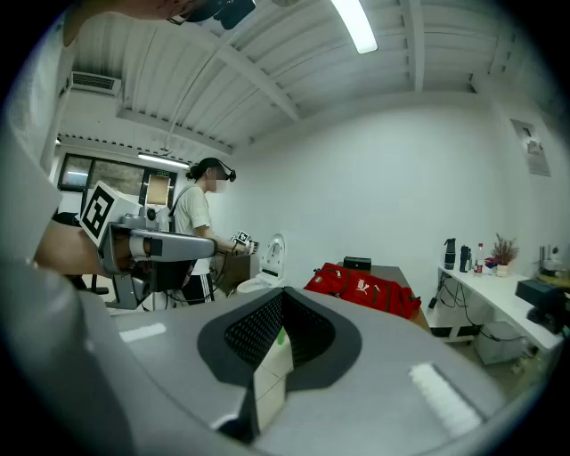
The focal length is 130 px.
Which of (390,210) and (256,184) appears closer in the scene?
(390,210)

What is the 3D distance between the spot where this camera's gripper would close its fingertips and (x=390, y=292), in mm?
655

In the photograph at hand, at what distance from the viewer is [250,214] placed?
2214mm

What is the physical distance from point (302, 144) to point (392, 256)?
1.713 metres

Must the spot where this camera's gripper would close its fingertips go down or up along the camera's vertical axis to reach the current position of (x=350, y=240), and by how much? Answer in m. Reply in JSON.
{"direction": "down", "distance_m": 0.107}

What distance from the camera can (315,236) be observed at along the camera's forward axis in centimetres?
152.0

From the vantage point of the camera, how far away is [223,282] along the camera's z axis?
6.569 ft

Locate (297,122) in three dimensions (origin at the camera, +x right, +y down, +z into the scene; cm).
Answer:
(18.1, -155.0, 174.0)

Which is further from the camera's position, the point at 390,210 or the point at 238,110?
the point at 238,110

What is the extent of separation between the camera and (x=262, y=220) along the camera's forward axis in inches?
80.34

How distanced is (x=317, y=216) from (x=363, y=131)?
1129 mm

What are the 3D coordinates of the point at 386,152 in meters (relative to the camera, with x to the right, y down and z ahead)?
(1.016, -0.737, 1.085)

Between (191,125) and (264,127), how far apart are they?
1397 millimetres

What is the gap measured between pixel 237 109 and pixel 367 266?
2719mm

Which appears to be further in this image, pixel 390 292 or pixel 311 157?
pixel 311 157

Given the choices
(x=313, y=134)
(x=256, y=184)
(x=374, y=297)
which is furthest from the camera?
(x=256, y=184)

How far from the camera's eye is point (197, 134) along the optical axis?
2144mm

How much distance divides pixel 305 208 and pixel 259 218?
810mm

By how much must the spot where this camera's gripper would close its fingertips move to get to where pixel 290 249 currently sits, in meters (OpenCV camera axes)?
(0.070, 0.262, 1.597)

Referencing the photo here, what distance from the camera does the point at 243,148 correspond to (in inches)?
99.50

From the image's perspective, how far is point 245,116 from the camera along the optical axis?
6.058 ft

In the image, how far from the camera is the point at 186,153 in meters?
2.866

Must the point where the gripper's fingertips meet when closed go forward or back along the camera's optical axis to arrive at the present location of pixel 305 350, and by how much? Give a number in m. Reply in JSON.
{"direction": "back", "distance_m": 0.035}

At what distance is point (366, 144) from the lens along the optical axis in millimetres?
1198

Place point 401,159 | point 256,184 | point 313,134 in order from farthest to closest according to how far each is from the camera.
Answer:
point 256,184 > point 313,134 > point 401,159

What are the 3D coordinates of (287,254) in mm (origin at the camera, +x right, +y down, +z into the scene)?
(17, 379, 1728)

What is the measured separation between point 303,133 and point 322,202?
1072 mm
